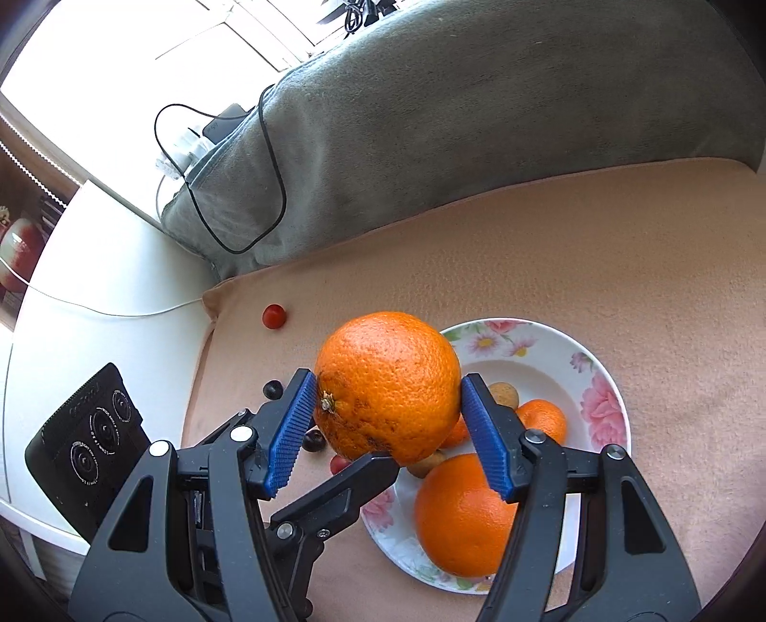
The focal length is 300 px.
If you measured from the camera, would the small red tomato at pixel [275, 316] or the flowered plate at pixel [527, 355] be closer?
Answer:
flowered plate
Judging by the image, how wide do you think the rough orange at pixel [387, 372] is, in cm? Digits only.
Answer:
5.7
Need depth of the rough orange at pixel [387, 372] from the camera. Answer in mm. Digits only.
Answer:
105
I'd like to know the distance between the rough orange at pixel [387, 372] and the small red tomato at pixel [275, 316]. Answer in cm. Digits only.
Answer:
29.0
